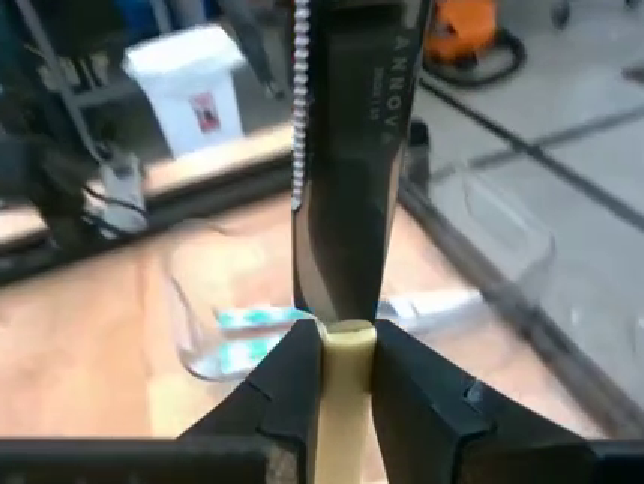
how far is the pale yellow handle @ (347, 343) from the knife @ (347, 208) in real life
Roughly is fine.
3 cm

From the camera, how far is pixel (32, 89)? Roughly is fine.
218 cm

Of pixel (21, 86) and the pale yellow handle @ (347, 343), which lies nearer to the camera?
The pale yellow handle @ (347, 343)

What's the camera depth reading for the knife @ (347, 208)? Roughly is fine.
8 cm

which is nearer, pixel (442, 435) or pixel (457, 108)
Pixel (442, 435)

Say which is nearer to the lens: pixel (421, 187) or pixel (362, 35).
Pixel (362, 35)

Camera-to-pixel (457, 217) range? Roughly is fine.
48 cm

